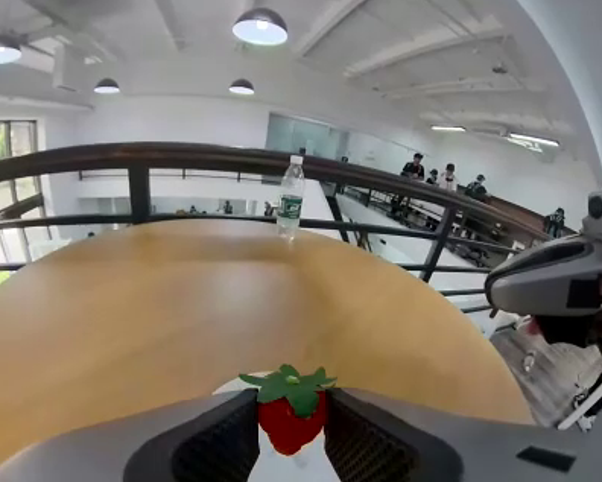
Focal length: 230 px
Based on this photo, what's the distance between the spot at pixel (129,335) and the railing seen at (108,164) (inches)? Round it.
Just about 24 inches.
From where this photo was taken, how far away is the railing seen at (108,164) (inches)? Round it.
It's 23 inches away.
From where the camera stands, is the spot at pixel (129,335) or the spot at pixel (295,143) closer?
It's the spot at pixel (129,335).
Is the spot at pixel (233,218) nearer than 40 inches to the camera or not? True or false?
true
In terms of distance from the camera, does the spot at pixel (464,371) exceed the spot at pixel (423,327)? True or false?
false
Give the depth of the spot at pixel (300,412) relative to the camera. Measure in inches. Round it.
I'd estimate 3 inches.
From where this photo was taken, how far away is the spot at pixel (435,136) (inches)? Round it.
Looks like 292 inches.
In three-dimensional space, how far apart are the spot at pixel (300,412) and the spot at pixel (435,136) (inches)? Round it.
That's roughly 377 inches.
